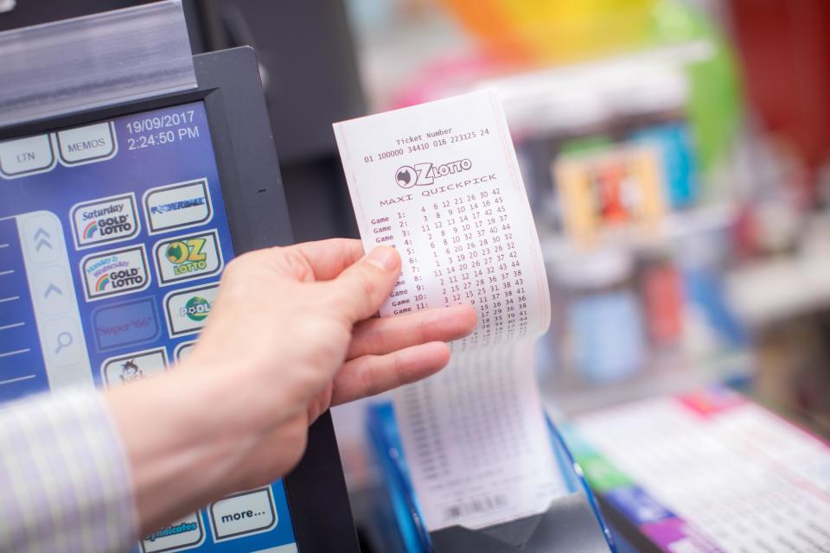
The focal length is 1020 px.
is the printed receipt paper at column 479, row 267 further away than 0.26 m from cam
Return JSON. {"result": true}
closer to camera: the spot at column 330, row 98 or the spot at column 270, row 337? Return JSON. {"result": "spot at column 270, row 337"}
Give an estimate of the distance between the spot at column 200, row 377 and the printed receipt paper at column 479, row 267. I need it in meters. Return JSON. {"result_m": 0.139}
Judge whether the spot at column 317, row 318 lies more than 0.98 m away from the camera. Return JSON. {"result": false}
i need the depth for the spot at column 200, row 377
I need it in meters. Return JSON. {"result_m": 0.410}
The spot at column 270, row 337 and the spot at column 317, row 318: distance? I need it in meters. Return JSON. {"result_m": 0.024}
